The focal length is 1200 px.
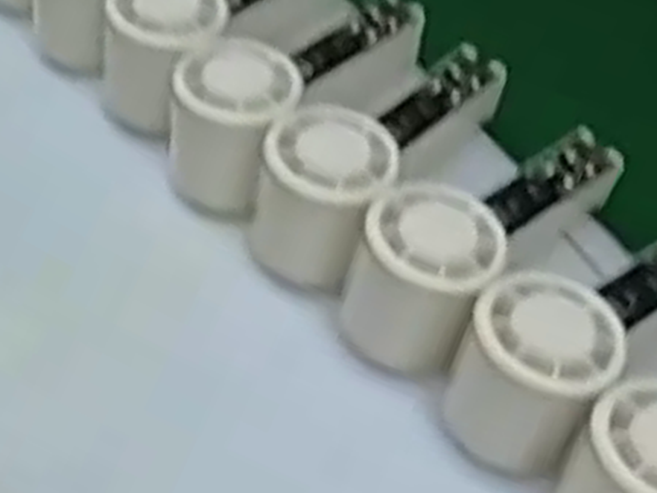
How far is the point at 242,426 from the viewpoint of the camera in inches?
19.09

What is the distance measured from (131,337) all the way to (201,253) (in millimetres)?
56

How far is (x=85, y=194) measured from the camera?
560mm

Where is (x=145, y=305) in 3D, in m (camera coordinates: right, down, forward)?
(-0.080, 0.025, 0.519)

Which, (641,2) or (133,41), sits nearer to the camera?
(133,41)

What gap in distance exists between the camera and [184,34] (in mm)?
548

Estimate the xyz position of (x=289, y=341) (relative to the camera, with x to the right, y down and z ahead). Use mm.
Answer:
(-17, 41, 513)

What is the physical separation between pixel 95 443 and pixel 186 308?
0.250ft

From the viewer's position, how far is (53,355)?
19.72 inches

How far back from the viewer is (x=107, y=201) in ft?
1.83

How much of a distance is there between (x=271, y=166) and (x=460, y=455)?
140mm

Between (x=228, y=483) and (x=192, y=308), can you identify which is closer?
(x=228, y=483)

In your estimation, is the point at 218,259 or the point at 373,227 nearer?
the point at 373,227

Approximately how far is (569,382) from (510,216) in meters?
0.10

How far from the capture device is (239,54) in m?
0.54

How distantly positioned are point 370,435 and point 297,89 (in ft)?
0.51

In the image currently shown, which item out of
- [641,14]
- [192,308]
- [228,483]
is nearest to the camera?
[228,483]

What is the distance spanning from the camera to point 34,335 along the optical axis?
1.662ft

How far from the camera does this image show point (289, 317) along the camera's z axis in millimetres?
521

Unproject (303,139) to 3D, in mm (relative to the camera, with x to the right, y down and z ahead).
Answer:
(-11, -45, 505)

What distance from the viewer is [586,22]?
985 mm

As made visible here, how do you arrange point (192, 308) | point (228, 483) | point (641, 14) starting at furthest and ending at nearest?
point (641, 14), point (192, 308), point (228, 483)

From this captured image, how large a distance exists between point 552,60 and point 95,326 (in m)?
0.59
